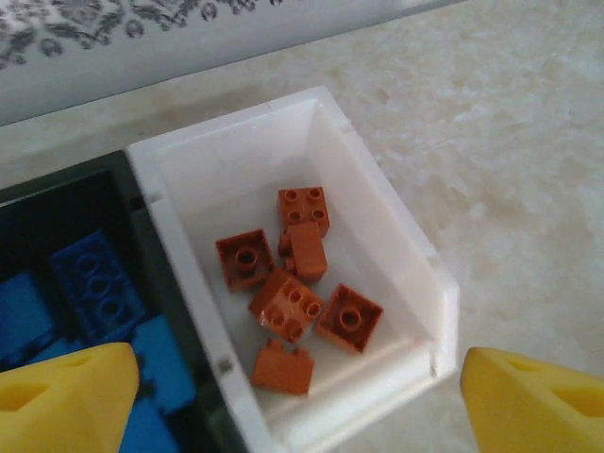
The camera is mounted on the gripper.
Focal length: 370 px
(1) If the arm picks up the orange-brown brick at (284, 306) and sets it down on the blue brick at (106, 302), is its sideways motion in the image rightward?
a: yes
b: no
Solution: b: no
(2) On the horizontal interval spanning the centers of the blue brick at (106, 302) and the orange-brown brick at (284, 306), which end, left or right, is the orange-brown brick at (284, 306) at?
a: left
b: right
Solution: b: right
